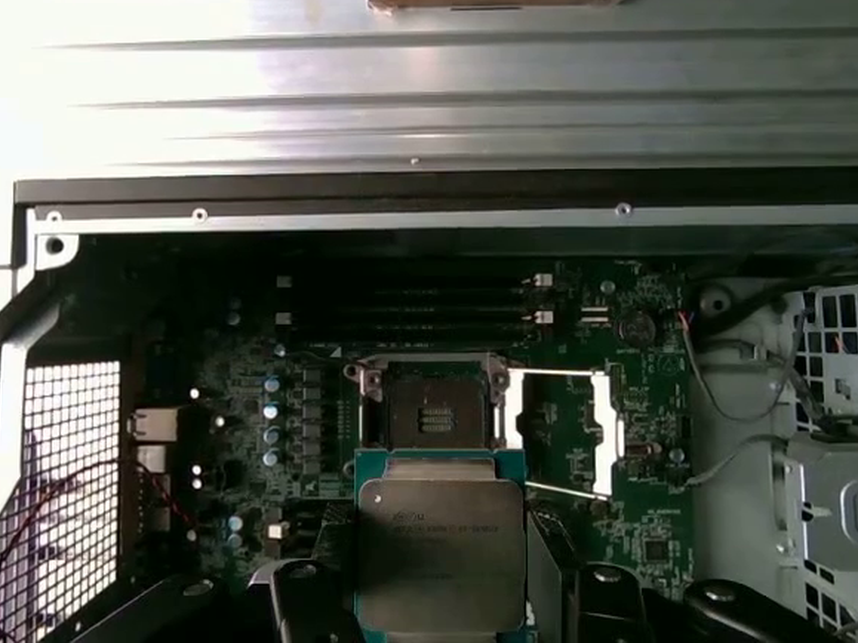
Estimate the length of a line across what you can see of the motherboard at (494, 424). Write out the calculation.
Real size ~ 30.0 cm
Edge pixels: (139, 417), (689, 429)
Apparent size = sqrt((689 - 139)**2 + (429 - 417)**2) = 550 px
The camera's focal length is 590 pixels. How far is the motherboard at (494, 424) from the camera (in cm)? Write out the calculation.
Depth = focal length * real size / apparent size = 590 * 30.0 / 550 = 32.2 cm
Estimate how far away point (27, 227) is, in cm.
19.6
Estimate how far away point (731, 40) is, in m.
0.358
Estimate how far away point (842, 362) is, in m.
0.295
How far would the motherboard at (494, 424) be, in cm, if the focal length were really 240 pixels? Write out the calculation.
Depth = focal length * real size / apparent size = 240 * 30.0 / 550 = 13.1 cm
